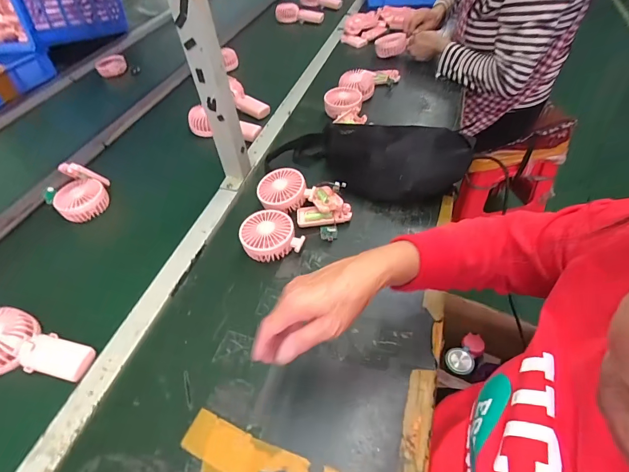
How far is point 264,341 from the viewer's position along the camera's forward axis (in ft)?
1.129

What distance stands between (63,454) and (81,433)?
25mm

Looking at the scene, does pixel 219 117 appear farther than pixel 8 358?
Yes

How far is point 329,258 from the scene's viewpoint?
57.5cm

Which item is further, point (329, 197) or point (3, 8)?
point (3, 8)

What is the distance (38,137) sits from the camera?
98.7cm

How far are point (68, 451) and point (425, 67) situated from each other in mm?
1038

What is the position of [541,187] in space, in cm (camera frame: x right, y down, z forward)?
(75.5, -16.1, 117.7)

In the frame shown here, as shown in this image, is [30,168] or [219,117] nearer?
[219,117]

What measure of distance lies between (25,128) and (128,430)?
0.934m

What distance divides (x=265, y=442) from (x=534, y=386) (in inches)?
11.49

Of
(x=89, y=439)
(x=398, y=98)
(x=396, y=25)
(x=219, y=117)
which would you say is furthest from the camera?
(x=396, y=25)

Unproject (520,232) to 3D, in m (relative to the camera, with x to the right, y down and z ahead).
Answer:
(0.215, -0.003, 0.368)

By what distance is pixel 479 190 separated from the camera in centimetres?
114.1

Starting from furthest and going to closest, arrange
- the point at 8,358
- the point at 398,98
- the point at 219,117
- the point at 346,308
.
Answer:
the point at 398,98 → the point at 219,117 → the point at 8,358 → the point at 346,308

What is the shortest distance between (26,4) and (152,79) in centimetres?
34.6

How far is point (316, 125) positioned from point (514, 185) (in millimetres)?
728

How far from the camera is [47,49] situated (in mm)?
1045

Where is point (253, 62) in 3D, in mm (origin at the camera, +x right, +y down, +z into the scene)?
(-240, -688, 1398)

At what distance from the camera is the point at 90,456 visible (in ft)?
1.342

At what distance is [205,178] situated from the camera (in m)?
0.819

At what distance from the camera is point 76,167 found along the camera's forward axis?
2.161ft

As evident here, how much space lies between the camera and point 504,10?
761 millimetres
